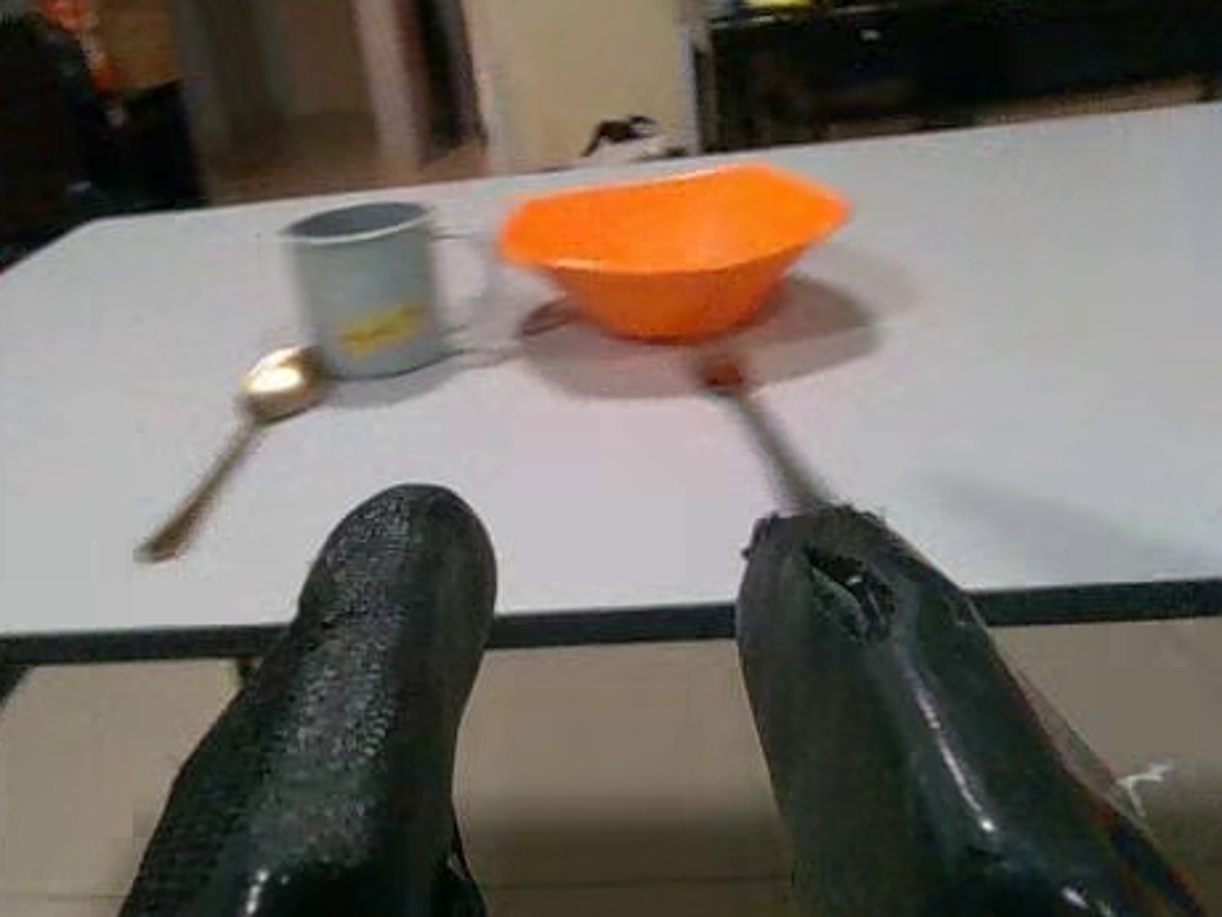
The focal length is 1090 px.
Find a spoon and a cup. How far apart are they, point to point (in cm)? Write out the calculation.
Spoon: at (282, 386), depth ≈ 51.5 cm
Cup: at (359, 256), depth ≈ 51.5 cm
Offset across the image ≈ 7.2 cm
Depth offset = 51.5 - 51.5 = 0.0 cm
Total distance = sqrt(offset across the image^2 + depth offset^2) = sqrt(7.2^2 + 0.0^2) = 7.2 cm
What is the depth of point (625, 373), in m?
0.518
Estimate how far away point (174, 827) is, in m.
0.059
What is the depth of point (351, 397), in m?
0.529
